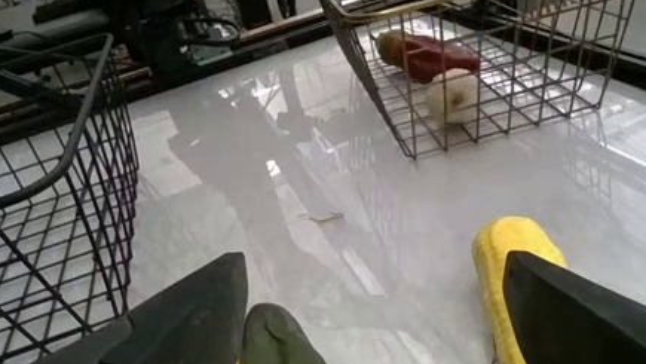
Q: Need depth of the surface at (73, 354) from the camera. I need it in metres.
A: The camera is 0.063 meters from the surface at (73, 354).
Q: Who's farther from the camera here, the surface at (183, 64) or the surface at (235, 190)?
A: The farther one is the surface at (183, 64).
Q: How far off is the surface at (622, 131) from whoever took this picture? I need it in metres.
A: About 0.353 meters from the camera.
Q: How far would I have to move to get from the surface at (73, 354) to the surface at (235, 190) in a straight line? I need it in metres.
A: Just about 0.349 meters.
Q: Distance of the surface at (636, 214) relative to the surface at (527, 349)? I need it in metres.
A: It comes to 0.234 meters.
